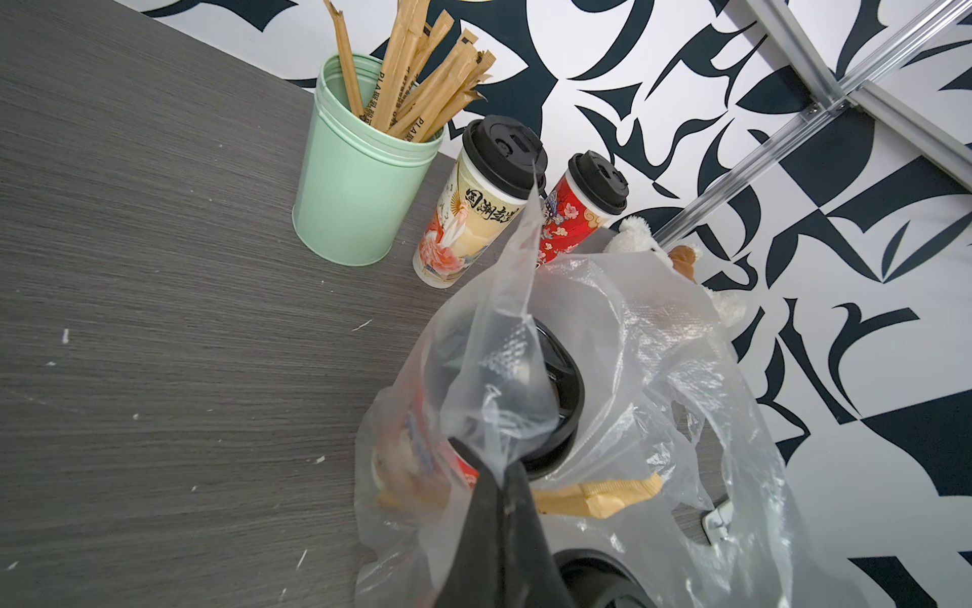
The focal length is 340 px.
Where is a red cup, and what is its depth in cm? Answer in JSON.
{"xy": [572, 211], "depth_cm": 40.3}
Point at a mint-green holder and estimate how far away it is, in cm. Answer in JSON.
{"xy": [358, 189], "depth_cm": 28.5}
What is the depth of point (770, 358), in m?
0.675
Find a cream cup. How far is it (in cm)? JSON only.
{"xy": [476, 211], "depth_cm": 31.1}
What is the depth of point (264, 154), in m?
0.371
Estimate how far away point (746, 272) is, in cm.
73.5
